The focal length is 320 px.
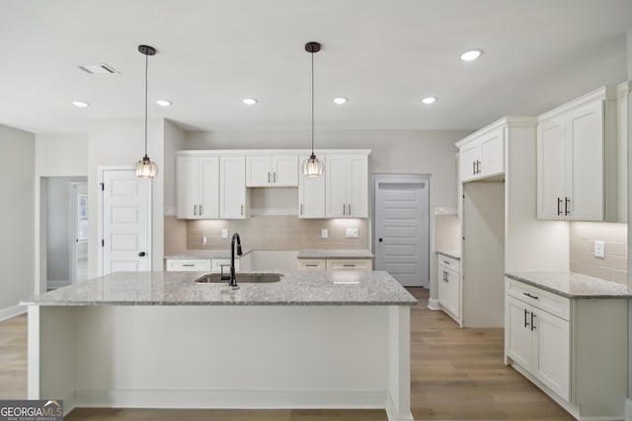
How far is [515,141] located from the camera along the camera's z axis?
3.04 metres

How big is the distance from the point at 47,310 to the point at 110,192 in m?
2.45

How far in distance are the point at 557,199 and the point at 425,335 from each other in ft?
6.78

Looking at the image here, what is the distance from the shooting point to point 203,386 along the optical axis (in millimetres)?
2352

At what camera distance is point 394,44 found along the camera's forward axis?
7.88 ft

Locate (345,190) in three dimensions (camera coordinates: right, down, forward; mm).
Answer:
(416, -282, 4523)

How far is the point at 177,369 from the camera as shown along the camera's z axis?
2354 millimetres

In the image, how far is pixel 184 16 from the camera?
2.06 m

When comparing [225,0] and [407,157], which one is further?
[407,157]

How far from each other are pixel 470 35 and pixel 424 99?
1289 mm

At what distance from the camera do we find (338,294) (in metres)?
2.09

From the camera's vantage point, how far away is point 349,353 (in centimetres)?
233

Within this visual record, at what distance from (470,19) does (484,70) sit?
893mm

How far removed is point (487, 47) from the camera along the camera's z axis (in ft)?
8.02

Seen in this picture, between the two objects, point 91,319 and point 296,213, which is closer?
point 91,319

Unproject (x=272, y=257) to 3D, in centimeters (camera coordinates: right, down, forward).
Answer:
(-67, 72, 484)

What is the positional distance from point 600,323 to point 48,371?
385 centimetres

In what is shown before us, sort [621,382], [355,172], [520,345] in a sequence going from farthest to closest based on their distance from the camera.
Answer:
[355,172] > [520,345] > [621,382]

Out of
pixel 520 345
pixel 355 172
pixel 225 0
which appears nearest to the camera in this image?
pixel 225 0

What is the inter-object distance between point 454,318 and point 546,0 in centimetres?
366

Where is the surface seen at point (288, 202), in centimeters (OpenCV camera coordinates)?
(-42, -12, 486)

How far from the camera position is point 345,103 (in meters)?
3.68
